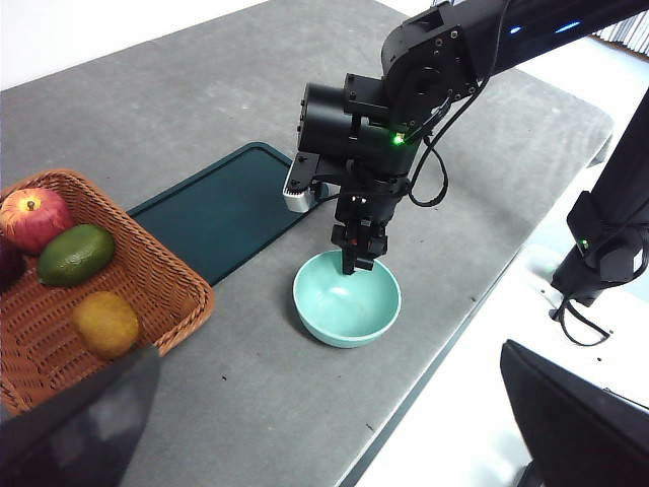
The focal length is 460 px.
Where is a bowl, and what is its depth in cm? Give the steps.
Pixel: (347, 300)
Edges: (294, 287), (398, 314)
Apparent span = √((398 − 294)² + (314 − 287)²) = 107 px
Real span ≈ 12.0 cm
Depth = focal length × real span ÷ apparent span = 460 × 12.0 ÷ 107 = 51.6 cm
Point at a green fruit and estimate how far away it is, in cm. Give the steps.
Pixel: (74, 255)
Edges: (60, 235), (89, 278)
Apparent span = √((89 − 60)² + (278 − 235)²) = 52 px
Real span ≈ 5.5 cm
Depth = focal length × real span ÷ apparent span = 460 × 5.5 ÷ 52 = 48.7 cm
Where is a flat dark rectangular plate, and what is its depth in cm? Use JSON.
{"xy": [218, 208], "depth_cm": 63.8}
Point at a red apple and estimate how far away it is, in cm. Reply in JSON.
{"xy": [35, 215], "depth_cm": 49.7}
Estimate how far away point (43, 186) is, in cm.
54.9
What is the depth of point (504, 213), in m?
0.708
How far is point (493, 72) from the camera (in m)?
0.353
